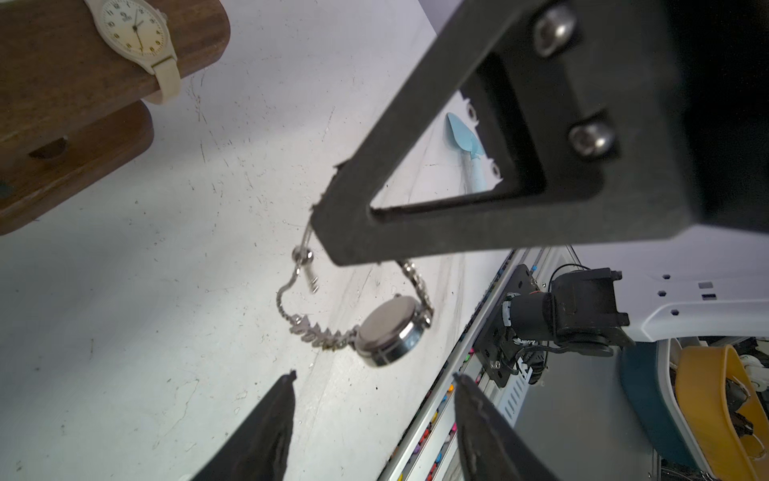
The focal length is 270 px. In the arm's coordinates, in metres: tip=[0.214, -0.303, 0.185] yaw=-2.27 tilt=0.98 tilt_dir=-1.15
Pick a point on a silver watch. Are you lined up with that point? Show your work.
Silver watch: pixel (389, 333)
Going straight down, the gripper lands at: (269, 368)
Offset right in the picture ≈ -0.006 m, ignoring height (the point only appears right of the landing spot because of the viewpoint)
Offset up in the picture ≈ 0.017 m
Picture right, in the arm's axes = (cos(yaw), sin(yaw)) = (cos(-2.27), sin(-2.27)) = (-0.644, -0.765)
Picture up, in the arm's axes = (-sin(yaw), cos(yaw)) = (0.765, -0.644)
Move = offset right × picture right + offset up × picture up = -0.006 × (-0.644, -0.765) + 0.017 × (0.765, -0.644) = (0.017, -0.006) m
New position = tip + move = (0.214, -0.303) + (0.017, -0.006) = (0.231, -0.309) m
Length of the move = √(0.017² + (-0.006)²) = 0.018 m
Lined up (within 0.02 m)? 0.018 < 0.02, so yes
